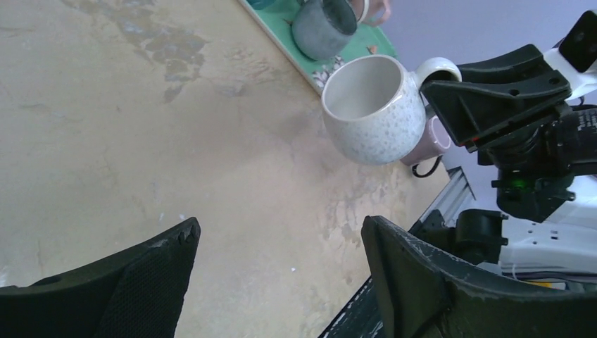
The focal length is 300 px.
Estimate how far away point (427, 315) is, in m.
0.09
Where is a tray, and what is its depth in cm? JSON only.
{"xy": [274, 17], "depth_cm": 50.9}
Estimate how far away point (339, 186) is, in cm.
50.8
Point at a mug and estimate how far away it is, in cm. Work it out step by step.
Location: (372, 100)
Opposite edges: (340, 68), (424, 127)
Apparent size = sqrt((424 - 340)^2 + (127 - 68)^2) = 103 px
Physical size: about 9.7 cm
Depth = focal length * physical size / apparent size = 300 * 9.7 / 103 = 28.3 cm
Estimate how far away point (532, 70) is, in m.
0.28
